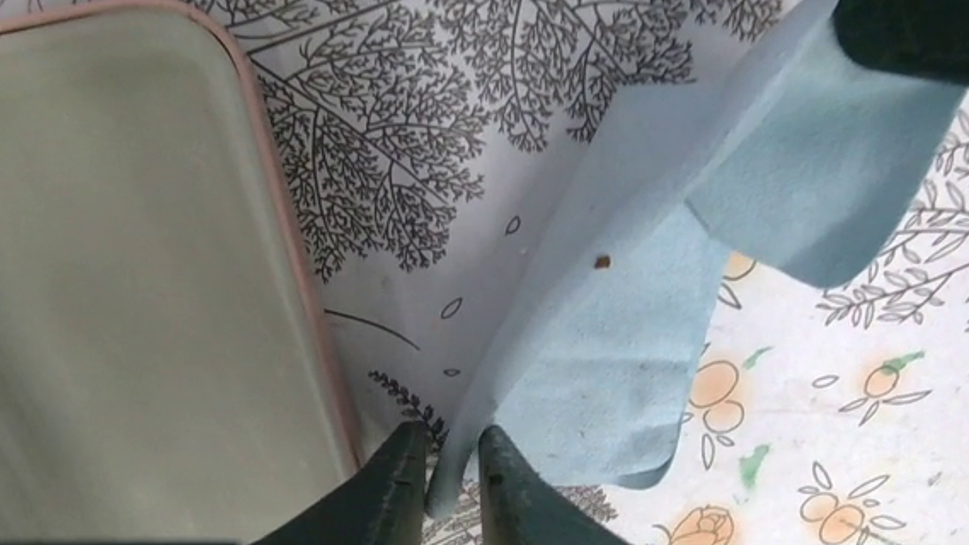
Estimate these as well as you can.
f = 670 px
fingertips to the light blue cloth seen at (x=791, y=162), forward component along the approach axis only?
0.019 metres forward.
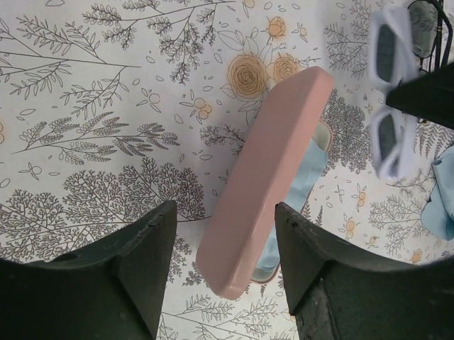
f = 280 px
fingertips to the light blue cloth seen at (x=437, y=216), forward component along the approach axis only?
0.115 metres forward.
